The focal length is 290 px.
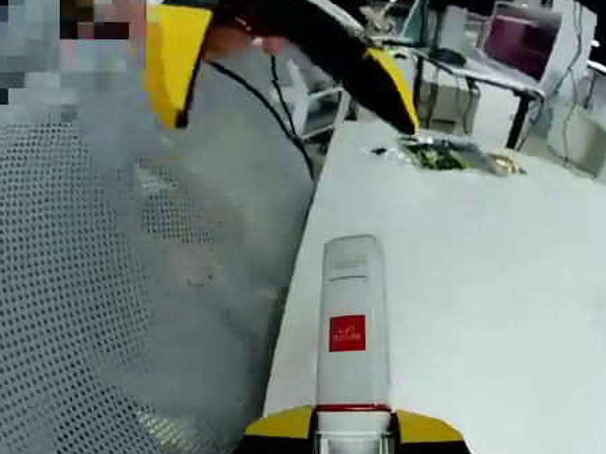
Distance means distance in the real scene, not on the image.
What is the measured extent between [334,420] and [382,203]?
24.7 centimetres

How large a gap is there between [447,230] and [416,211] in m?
0.040

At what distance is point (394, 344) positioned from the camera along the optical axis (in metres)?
0.176

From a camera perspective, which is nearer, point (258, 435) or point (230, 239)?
point (258, 435)

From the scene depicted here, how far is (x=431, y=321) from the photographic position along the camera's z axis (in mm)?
187

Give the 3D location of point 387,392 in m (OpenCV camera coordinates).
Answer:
(0.030, 0.059, 0.088)

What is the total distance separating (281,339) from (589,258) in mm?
376

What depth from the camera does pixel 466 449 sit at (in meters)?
0.054

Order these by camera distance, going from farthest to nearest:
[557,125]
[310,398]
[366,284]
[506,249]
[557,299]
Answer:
[557,125] → [506,249] → [557,299] → [310,398] → [366,284]

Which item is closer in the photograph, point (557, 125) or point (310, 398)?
point (310, 398)

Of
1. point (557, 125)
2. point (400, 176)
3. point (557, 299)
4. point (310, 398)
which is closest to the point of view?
point (310, 398)

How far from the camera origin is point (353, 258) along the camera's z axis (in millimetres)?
125

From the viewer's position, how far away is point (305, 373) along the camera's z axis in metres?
0.166

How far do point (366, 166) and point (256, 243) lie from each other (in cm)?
19.6

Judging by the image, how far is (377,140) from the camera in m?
0.432

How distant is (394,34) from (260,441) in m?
1.539

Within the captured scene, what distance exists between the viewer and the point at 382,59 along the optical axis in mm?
118

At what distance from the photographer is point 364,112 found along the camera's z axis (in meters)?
1.740

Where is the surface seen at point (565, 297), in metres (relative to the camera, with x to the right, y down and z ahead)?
(0.257, 0.057, 0.189)

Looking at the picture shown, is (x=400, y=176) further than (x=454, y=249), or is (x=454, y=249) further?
(x=400, y=176)

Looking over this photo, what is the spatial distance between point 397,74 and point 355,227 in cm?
16.9

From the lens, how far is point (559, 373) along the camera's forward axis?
135mm

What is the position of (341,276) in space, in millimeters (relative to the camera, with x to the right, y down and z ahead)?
(17, 21, 122)
